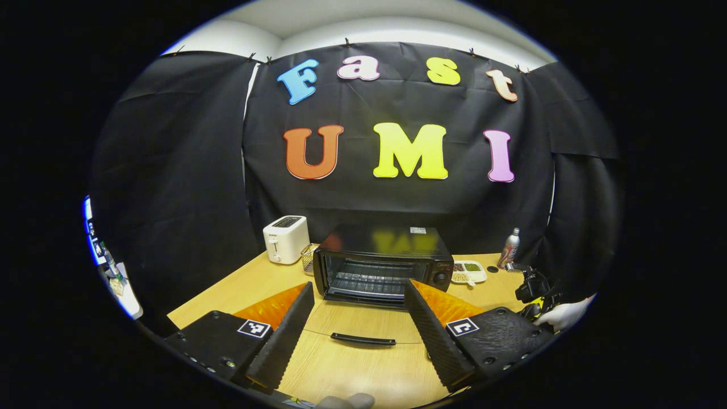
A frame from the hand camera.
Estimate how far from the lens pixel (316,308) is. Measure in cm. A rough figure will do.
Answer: 45 centimetres
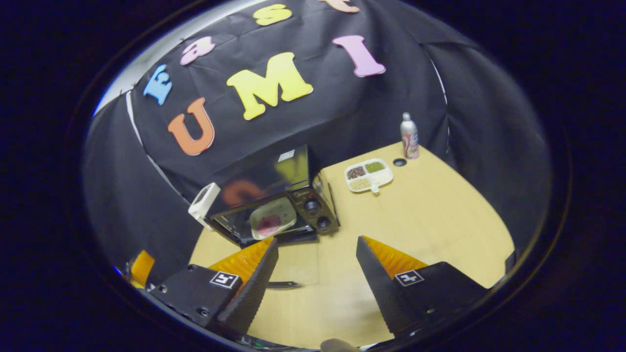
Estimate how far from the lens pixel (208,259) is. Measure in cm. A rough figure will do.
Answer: 50 centimetres
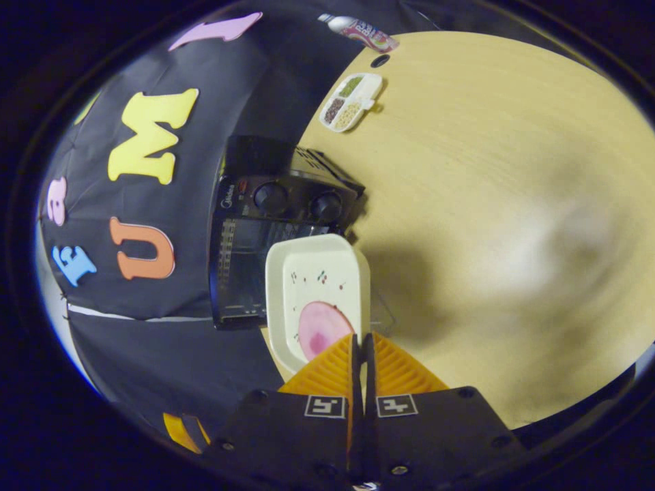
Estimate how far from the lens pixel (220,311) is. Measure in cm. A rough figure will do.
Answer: 37 centimetres
